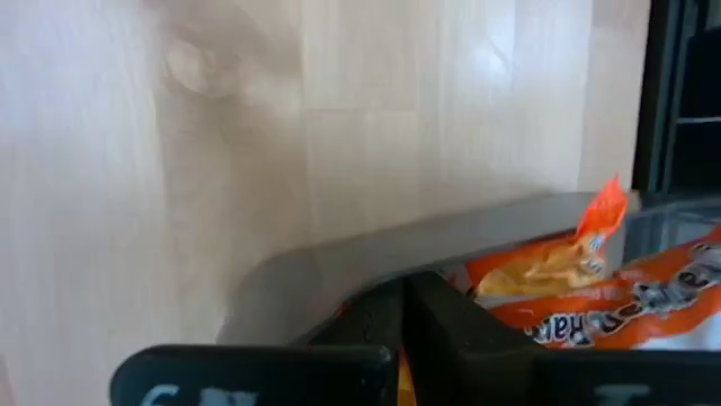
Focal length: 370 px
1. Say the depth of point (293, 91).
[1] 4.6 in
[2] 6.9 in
1
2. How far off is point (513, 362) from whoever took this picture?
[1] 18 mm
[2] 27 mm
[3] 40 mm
3
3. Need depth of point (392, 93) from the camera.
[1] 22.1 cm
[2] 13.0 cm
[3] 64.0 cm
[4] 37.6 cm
2
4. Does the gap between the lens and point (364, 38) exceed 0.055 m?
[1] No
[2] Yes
2
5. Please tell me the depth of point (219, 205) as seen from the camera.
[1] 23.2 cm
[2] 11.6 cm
2
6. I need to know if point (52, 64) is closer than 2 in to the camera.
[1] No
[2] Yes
1
